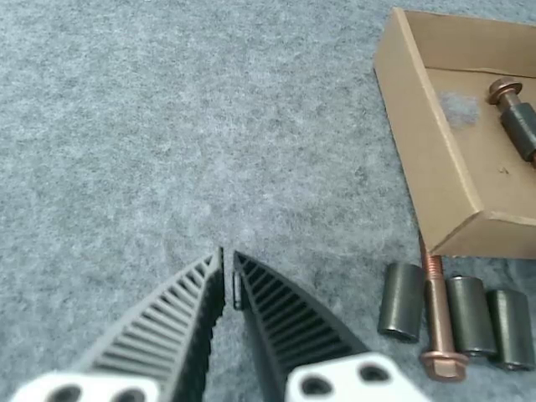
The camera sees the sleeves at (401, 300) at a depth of 0.16 m.
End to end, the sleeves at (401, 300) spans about 0.03 m.
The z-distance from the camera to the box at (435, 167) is 0.17 m.
